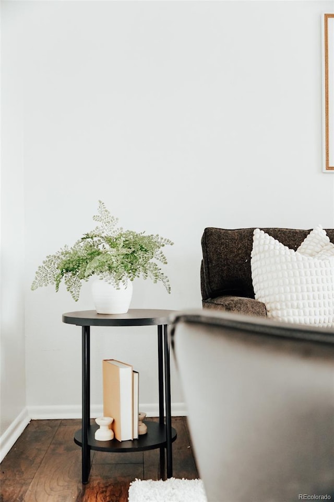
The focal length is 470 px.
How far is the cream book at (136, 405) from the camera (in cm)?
168.7
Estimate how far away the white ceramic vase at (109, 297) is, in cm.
173.2
